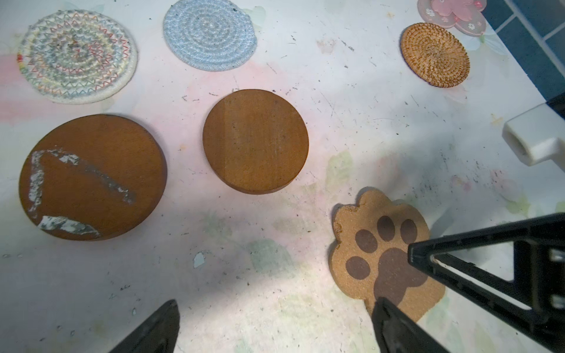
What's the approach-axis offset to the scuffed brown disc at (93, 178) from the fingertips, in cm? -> 9.6
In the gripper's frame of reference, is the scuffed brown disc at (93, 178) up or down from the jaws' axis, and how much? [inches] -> up 0.9
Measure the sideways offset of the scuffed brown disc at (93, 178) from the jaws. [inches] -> left 6.0
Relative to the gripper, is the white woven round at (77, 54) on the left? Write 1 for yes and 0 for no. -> 1
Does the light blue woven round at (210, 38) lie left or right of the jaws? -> left
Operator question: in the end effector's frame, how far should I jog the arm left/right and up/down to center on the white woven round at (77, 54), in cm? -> left 19.5 / up 11.4
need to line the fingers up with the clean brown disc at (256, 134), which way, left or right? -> left
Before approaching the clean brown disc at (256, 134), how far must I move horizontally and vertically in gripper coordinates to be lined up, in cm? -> left 1.8 / up 4.5
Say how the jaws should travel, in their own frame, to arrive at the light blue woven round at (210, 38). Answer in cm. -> left 7.1 / up 13.2 / forward 21.6
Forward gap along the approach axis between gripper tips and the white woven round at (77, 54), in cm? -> 17.6
